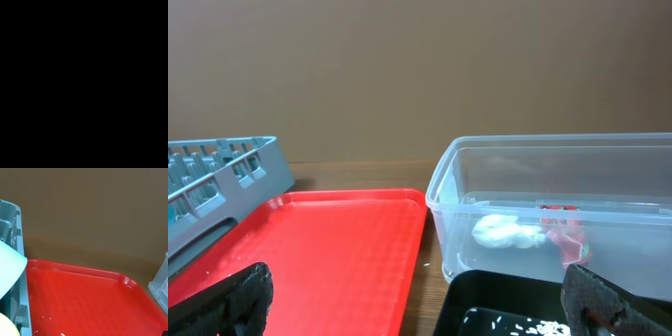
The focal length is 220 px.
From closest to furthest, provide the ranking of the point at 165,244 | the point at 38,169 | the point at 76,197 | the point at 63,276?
1. the point at 63,276
2. the point at 38,169
3. the point at 76,197
4. the point at 165,244

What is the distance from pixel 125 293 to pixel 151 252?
293 mm

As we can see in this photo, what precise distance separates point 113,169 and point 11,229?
1.031 feet

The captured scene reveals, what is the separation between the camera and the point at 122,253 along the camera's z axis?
734mm

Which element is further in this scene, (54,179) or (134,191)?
(134,191)

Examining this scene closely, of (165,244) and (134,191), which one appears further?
(165,244)

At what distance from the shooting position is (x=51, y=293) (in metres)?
0.41

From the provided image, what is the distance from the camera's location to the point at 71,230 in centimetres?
63.9

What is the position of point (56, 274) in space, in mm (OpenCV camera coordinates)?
(-61, 48, 472)

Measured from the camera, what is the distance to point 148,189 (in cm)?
64.7

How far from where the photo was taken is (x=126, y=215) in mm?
668

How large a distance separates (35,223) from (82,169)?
18.1 centimetres

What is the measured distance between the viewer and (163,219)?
2.340 feet

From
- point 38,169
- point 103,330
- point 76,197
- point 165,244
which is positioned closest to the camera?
point 103,330

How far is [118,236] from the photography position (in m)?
0.70

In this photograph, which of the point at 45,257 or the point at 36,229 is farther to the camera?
the point at 36,229

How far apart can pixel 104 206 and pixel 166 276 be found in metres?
0.24

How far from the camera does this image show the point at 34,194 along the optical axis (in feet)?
1.83

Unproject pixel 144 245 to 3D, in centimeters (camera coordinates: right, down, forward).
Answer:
(18.6, -2.0, 74.3)

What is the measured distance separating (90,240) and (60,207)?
0.459 ft

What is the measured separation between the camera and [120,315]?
1.437 feet

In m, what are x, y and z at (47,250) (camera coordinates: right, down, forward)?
(-0.092, -0.003, 0.555)

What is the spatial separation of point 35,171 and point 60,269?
0.796 feet
